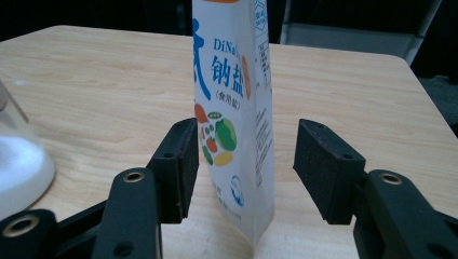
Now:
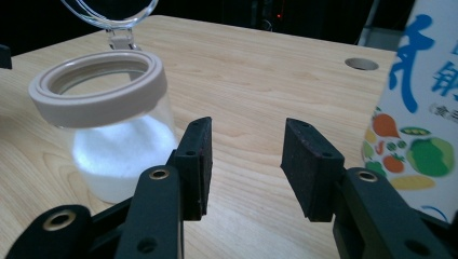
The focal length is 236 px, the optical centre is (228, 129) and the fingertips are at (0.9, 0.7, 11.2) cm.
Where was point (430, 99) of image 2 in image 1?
[214, 87]
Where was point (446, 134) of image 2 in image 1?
[228, 114]
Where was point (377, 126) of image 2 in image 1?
[197, 115]
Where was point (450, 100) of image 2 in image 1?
[223, 87]
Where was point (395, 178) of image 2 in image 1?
[216, 157]
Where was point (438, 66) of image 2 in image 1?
[211, 60]
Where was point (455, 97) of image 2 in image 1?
[224, 84]
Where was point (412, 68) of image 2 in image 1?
[199, 63]
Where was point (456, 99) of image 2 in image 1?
[224, 86]
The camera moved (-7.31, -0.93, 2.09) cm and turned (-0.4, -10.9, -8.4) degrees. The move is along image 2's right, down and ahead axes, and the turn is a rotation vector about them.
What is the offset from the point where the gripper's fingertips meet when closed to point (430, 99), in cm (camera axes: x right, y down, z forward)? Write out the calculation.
Same point in image 1: (214, 87)
Lens distortion: small
Corrected for the turn = (214, 87) rotated by (0.4, 10.9, 8.4) degrees = (265, 87)
Shift in x = 265 - 430 = -165 px
Pixels from centre = 265 - 228 = 37 px
Depth = (focal length · move right - pixels from centre · move ahead) / shift = (236 · (-7.31) - 37 · 2.09) / (-165) = (-1725.16 - 77.33) / (-165) = -1802.49 / (-165) = 10.9 cm
Right of the camera = (x - centre x) · depth / focal length = (430 - 228) · 10.9 / 236 = 9.3 cm
Down from the camera = (y - centre y) · depth / focal length = (99 - 129) · 10.9 / 236 = -1.4 cm
From the fingertips = (right, down, depth) - fingertips = (9.3, -1.4, 10.9) - (0.9, 0.7, 11.2) = (8.4, -2.1, -0.3) cm
Between the fingers? no
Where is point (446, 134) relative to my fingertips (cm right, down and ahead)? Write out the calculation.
Same point in image 1: (228, 114)
Lens distortion: small
Corrected for the turn = (228, 114) rotated by (0.4, 10.9, 8.4) degrees = (276, 116)
Shift in x = 276 - 446 = -170 px
Pixels from centre = 276 - 228 = 48 px
Depth = (focal length · move right - pixels from centre · move ahead) / shift = (236 · (-7.31) - 48 · 2.09) / (-170) = (-1725.16 - 100.32) / (-170) = -1825.48 / (-170) = 10.7 cm
Right of the camera = (x - centre x) · depth / focal length = (446 - 228) · 10.7 / 236 = 9.9 cm
Down from the camera = (y - centre y) · depth / focal length = (134 - 129) · 10.7 / 236 = 0.2 cm
From the fingertips = (right, down, depth) - fingertips = (9.9, 0.2, 10.7) - (0.9, 0.7, 11.2) = (9.0, -0.5, -0.5) cm
Between the fingers? no
